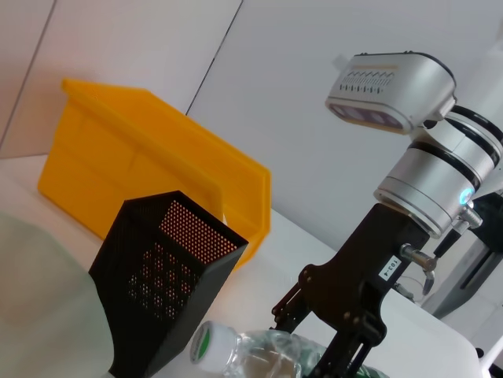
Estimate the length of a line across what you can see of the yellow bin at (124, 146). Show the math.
Actual size ≈ 22.8 cm
Opposite edges: (51, 149), (270, 194)
Apparent size = √((270 - 51)² + (194 - 149)²) = 224 px
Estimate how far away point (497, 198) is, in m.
1.80
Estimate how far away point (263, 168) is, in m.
0.53
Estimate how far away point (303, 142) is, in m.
0.82
